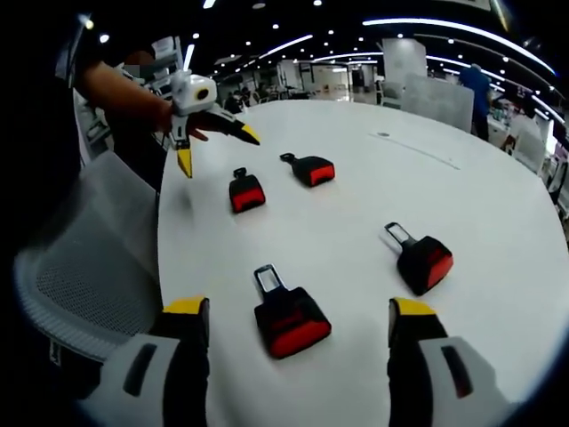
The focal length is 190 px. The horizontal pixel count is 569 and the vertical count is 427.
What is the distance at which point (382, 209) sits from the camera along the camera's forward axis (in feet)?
0.75

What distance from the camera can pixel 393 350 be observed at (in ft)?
0.23

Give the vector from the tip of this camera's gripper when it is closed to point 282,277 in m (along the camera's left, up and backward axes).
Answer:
(0.013, 0.003, -0.051)

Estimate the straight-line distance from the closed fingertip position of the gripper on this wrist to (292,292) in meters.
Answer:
0.01

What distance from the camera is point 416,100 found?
2.413ft

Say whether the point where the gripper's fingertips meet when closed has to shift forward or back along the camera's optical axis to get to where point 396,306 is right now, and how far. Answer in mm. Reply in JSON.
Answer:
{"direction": "back", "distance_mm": 38}

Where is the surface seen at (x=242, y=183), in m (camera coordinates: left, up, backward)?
(0.075, 0.052, -0.274)

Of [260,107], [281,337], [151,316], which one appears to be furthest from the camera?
[260,107]

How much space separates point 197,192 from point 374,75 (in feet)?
20.89

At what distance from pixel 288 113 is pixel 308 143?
21.87 inches

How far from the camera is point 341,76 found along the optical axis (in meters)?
4.65

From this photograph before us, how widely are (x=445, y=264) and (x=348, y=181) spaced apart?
200 millimetres

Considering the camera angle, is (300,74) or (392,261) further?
(300,74)

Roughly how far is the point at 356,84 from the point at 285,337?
665.4 centimetres

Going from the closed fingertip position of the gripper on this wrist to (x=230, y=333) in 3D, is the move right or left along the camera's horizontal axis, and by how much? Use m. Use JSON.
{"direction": "left", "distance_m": 0.058}

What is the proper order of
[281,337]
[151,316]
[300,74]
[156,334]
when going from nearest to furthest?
[156,334] < [281,337] < [151,316] < [300,74]

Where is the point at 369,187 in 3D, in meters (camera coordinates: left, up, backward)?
(-0.121, 0.048, -0.271)

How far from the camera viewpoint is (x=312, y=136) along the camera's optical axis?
1.616 ft

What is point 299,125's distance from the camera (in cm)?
61.6

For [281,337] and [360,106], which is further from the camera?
[360,106]

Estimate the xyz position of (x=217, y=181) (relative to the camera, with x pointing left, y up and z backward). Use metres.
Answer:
(0.153, 0.077, -0.361)

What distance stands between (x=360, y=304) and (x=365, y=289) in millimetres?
16

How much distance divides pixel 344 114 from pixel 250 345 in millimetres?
865

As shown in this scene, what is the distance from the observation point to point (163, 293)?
0.562 ft

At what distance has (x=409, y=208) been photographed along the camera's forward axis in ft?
0.73

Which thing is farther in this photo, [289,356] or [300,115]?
[300,115]

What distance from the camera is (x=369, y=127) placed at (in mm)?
532
